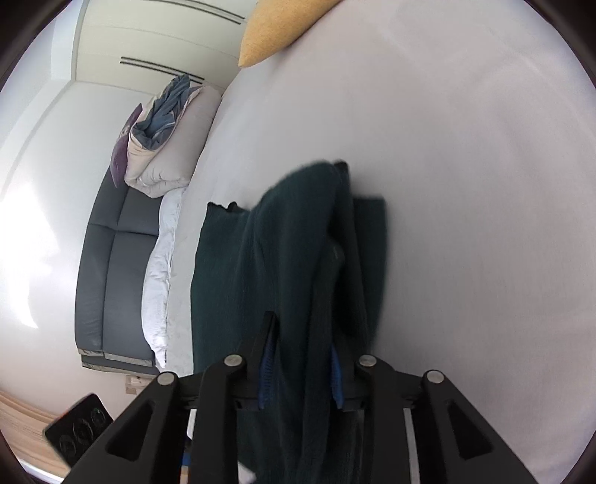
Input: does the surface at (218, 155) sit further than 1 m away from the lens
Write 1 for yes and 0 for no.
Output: 0
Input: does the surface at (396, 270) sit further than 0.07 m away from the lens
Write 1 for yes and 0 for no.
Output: 1
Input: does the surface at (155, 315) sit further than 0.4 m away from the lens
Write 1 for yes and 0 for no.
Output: 1
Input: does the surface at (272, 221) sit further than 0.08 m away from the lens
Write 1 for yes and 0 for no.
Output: 1
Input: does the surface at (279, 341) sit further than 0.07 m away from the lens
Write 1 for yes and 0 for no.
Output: 1
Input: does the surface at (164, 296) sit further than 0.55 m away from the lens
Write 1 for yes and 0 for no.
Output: 1
